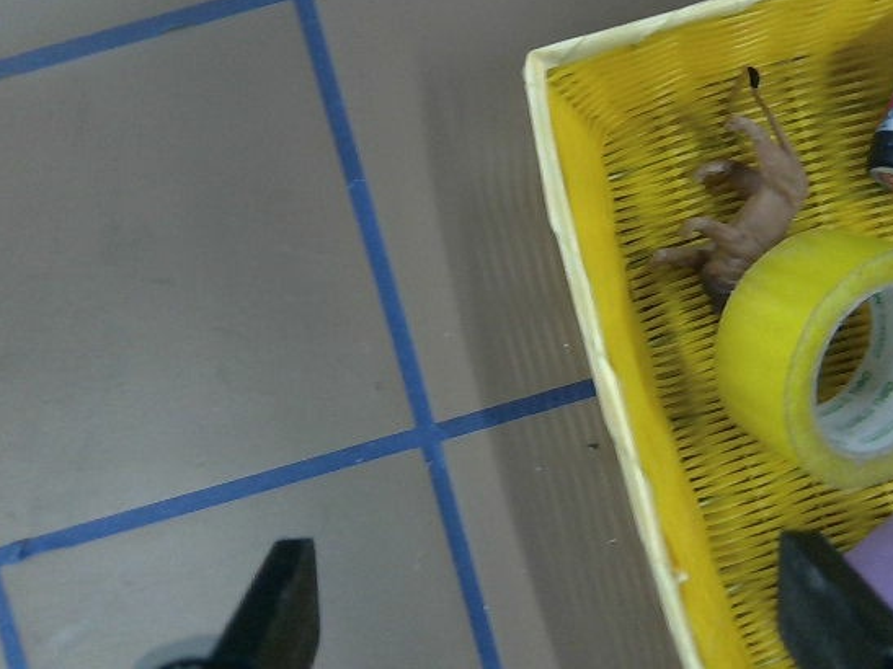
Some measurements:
The roll at 862,436 is on the left or the right of the end effector?
A. left B. right
B
Would the gripper still be short of the roll at 862,436 after advancing 100 millimetres in the direction it points?
A. No B. Yes
B
